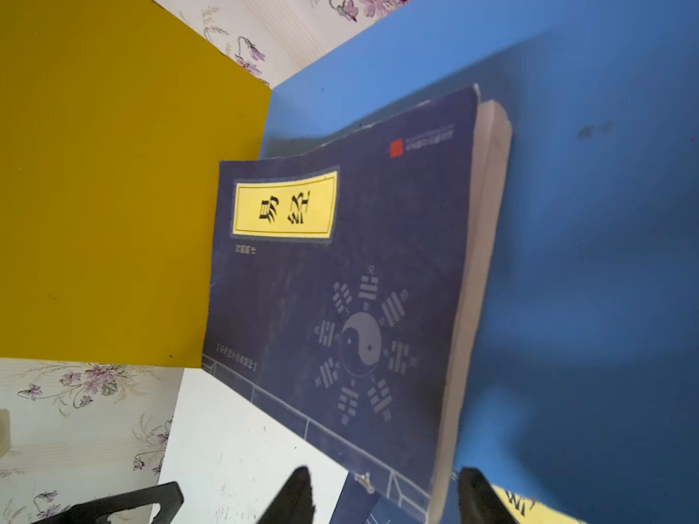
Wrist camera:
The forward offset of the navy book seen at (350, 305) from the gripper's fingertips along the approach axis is 5.8 cm.
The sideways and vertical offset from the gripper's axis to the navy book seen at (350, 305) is 1.0 cm left and 2.1 cm up.
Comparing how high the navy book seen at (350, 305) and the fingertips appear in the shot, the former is higher.
